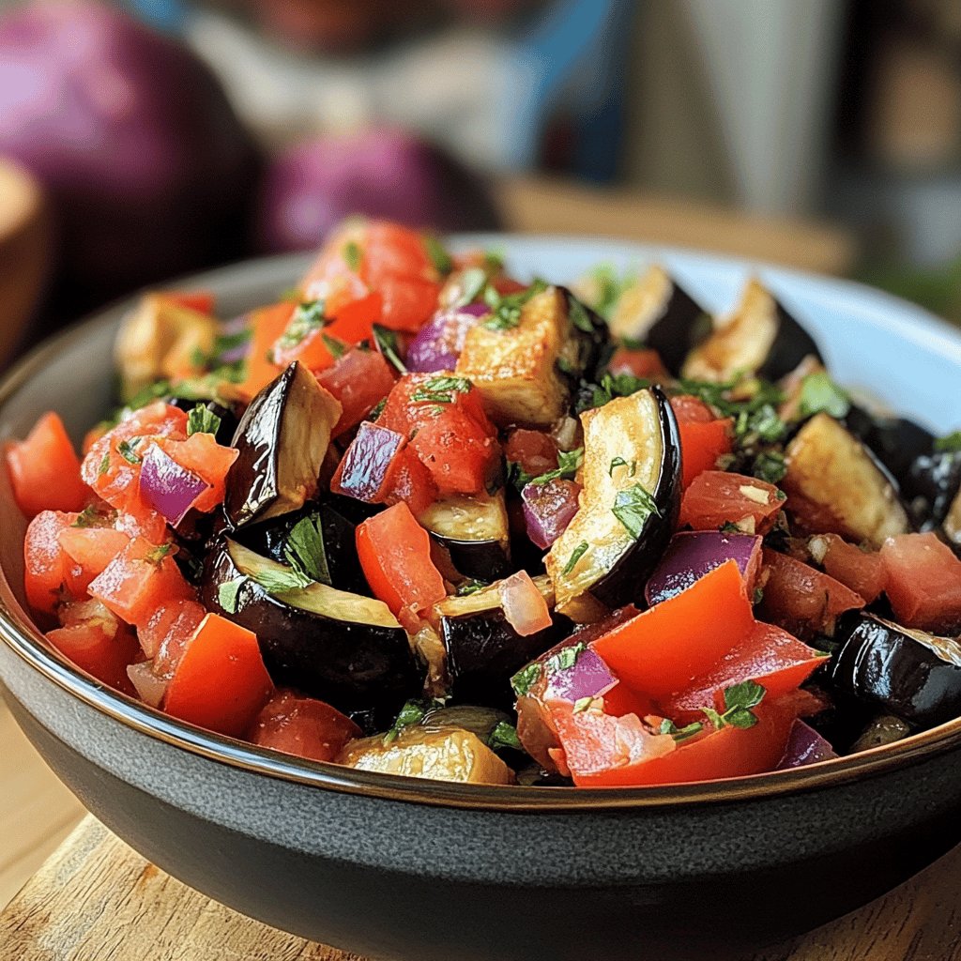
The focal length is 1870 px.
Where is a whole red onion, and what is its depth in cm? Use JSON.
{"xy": [365, 190], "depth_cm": 70.9}
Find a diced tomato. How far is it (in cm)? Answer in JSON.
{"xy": [680, 635], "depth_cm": 33.2}
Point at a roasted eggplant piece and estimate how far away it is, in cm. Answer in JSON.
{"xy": [619, 507], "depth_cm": 34.1}
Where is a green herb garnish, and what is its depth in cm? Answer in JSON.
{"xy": [308, 550], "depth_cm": 35.0}
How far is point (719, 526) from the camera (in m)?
0.356
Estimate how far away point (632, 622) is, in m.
0.332
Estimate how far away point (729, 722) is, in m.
0.322
